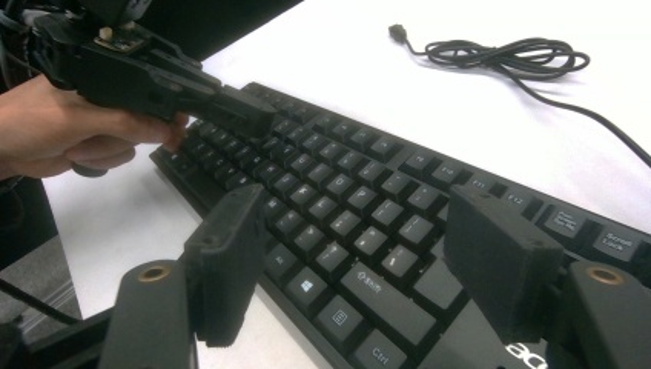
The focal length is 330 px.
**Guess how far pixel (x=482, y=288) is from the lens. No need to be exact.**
Depth: 8 centimeters.

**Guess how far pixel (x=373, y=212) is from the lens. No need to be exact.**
Depth: 18 centimeters.

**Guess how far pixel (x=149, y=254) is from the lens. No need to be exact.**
Depth: 24 centimeters.

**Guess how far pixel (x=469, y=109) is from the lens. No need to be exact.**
Depth: 25 centimeters.

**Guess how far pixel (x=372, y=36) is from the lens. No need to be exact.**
Depth: 39 centimeters.

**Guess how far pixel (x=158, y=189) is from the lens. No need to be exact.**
Depth: 29 centimeters.

